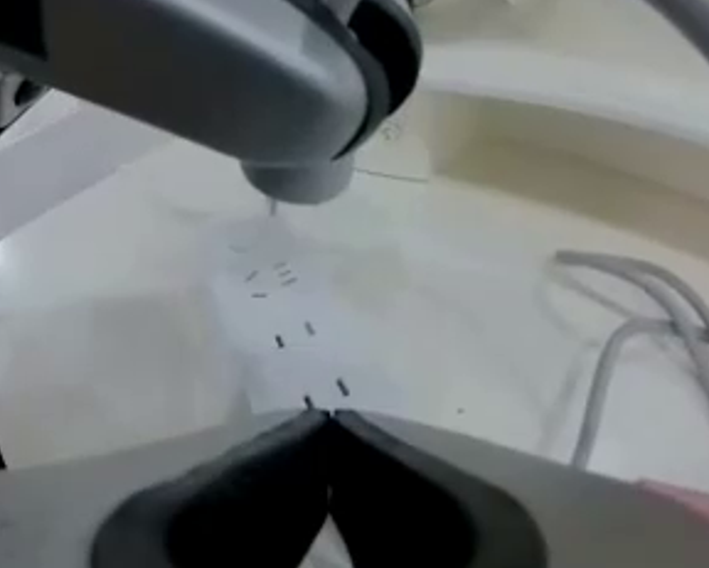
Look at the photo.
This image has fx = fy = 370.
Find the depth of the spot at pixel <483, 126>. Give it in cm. About 30.0 cm
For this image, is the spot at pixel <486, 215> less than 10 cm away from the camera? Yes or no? No
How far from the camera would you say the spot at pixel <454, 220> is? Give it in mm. About 237 mm
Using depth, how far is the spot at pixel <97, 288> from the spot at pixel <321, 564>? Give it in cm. About 21.7 cm
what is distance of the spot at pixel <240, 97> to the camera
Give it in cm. About 5.8 cm
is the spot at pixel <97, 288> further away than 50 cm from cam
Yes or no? No
